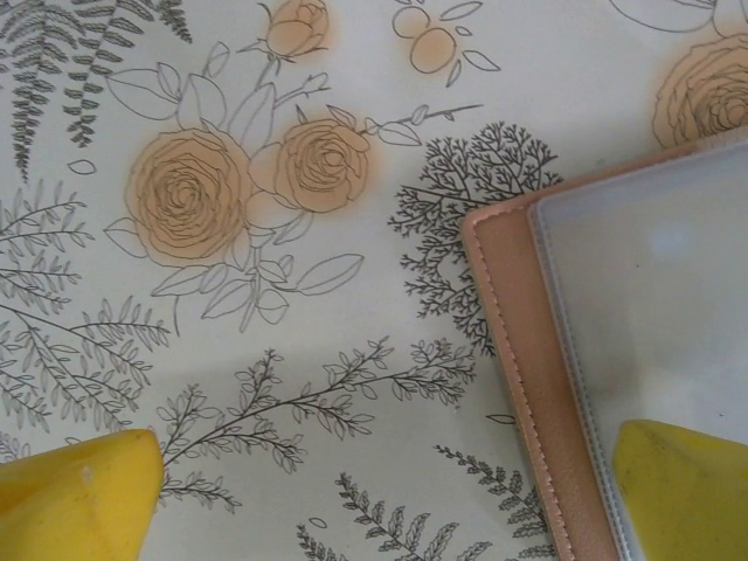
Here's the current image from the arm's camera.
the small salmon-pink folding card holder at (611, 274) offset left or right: Right by 5.7 cm.
